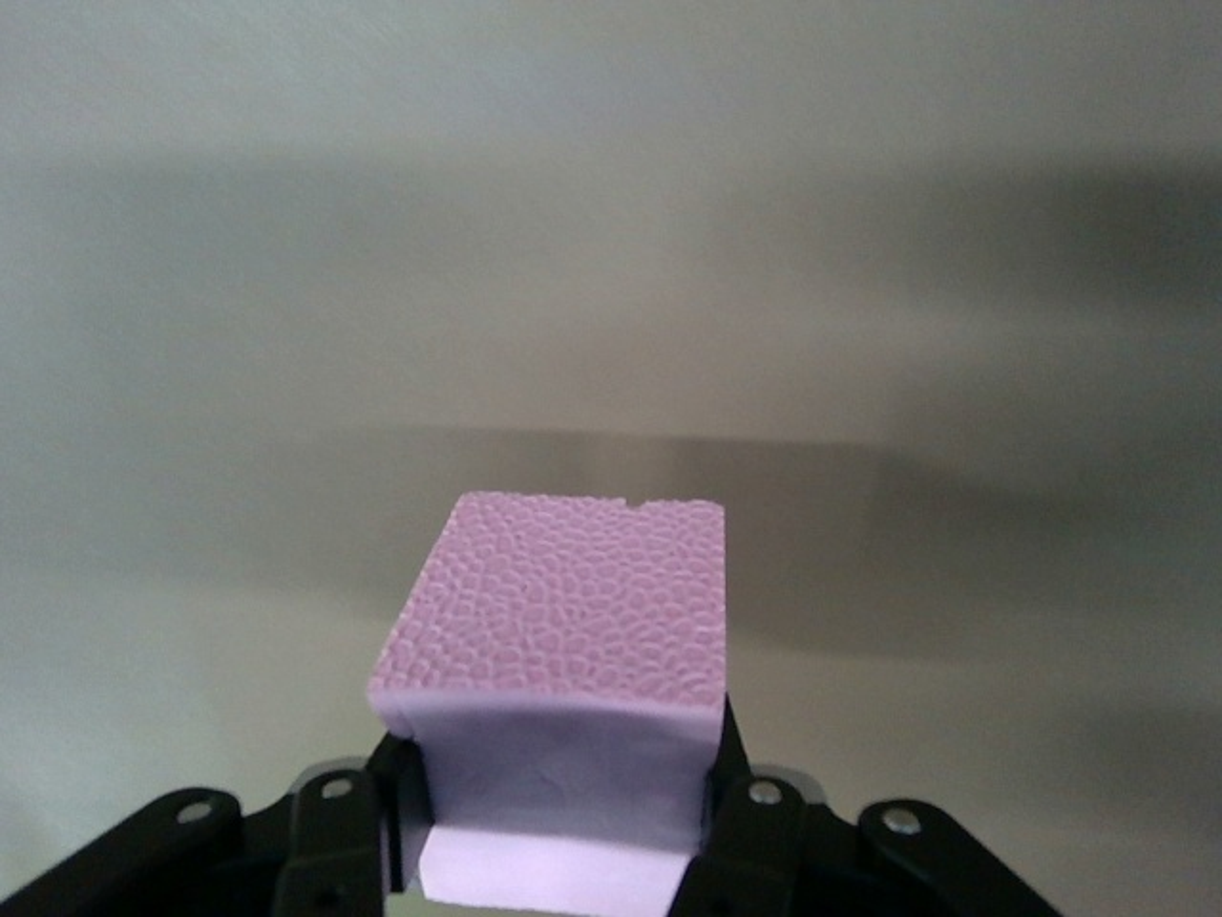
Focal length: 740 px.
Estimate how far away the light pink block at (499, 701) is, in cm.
12.0
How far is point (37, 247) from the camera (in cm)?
22.7
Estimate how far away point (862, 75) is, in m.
0.180
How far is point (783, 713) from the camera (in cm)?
27.5
